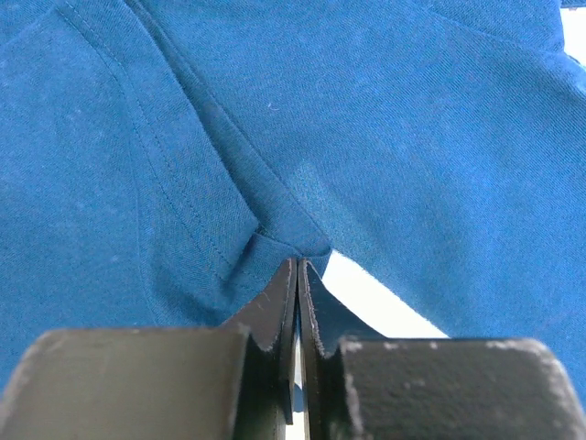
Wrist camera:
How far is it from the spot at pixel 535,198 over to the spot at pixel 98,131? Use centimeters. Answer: The direct distance between the spot at pixel 535,198 and the spot at pixel 98,131 works out to 18.1 cm.
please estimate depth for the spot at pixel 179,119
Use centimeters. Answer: In camera coordinates, the spot at pixel 179,119 has a depth of 14.1 cm.
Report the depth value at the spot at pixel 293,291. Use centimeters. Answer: From where the picture was taken, the spot at pixel 293,291 is about 10.9 cm away.
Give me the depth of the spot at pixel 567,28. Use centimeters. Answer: The spot at pixel 567,28 is at a depth of 13.9 cm.
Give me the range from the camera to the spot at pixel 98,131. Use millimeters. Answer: The z-distance from the camera to the spot at pixel 98,131 is 143 mm.
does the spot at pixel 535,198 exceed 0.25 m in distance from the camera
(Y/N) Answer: N.
